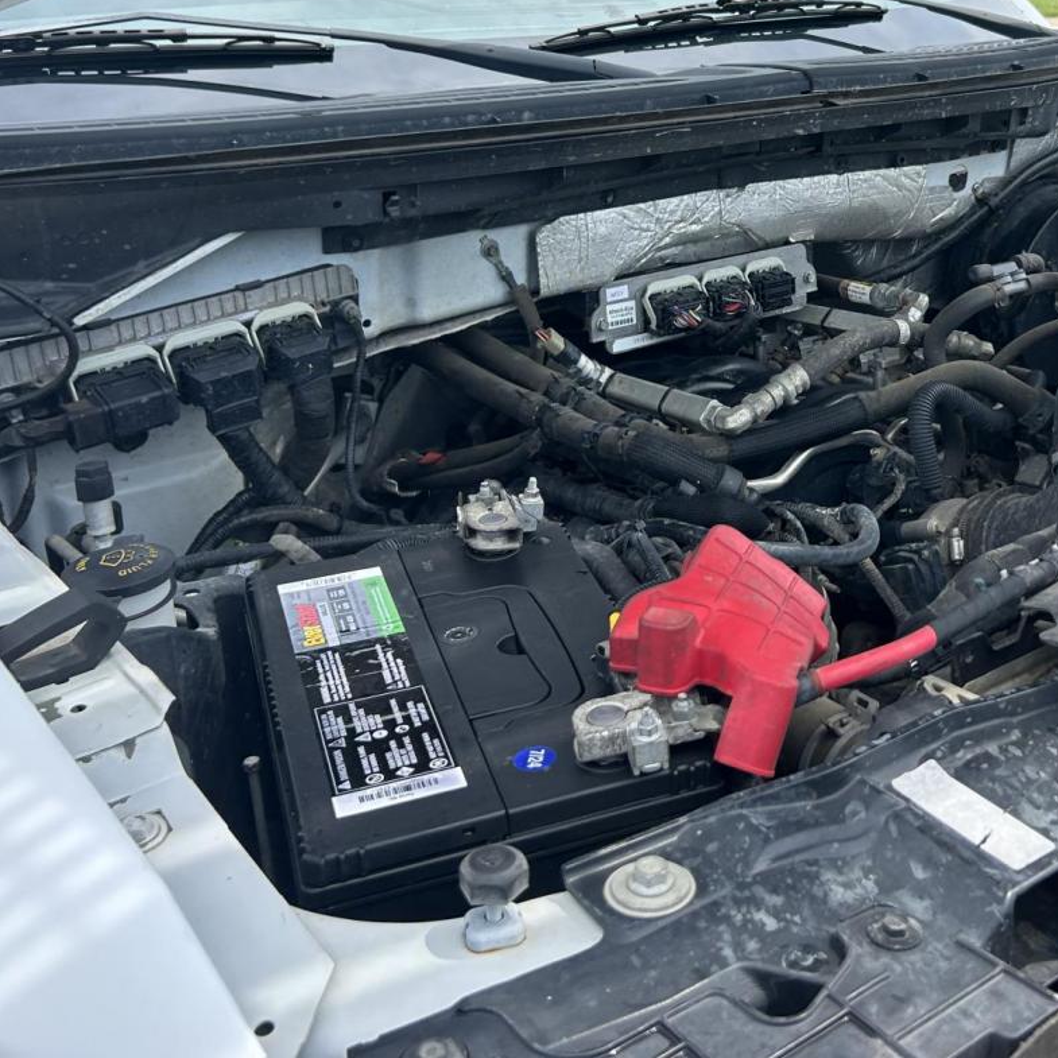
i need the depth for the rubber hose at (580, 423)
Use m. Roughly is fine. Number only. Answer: 1.5
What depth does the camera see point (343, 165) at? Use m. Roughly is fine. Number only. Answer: 1.4
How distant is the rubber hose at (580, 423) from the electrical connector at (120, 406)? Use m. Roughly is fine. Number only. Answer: 0.4
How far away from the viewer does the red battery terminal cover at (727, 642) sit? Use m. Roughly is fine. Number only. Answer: 1.1
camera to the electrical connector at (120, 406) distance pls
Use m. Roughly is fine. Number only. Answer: 1.3
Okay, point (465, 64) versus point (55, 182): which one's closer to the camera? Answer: point (55, 182)
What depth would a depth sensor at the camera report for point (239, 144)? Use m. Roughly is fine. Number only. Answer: 1.4
